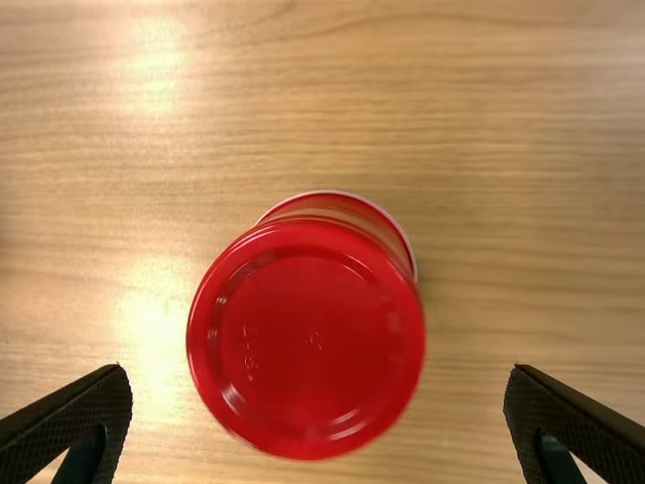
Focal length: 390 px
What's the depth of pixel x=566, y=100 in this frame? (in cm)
roughly 20.0 centimetres
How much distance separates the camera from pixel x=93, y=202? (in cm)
roughly 22.0 centimetres
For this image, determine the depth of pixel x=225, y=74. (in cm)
roughly 21.1 centimetres
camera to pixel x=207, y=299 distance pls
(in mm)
roughly 100 millimetres
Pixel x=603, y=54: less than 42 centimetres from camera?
yes
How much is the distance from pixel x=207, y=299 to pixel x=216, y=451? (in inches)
roughly 6.4 inches
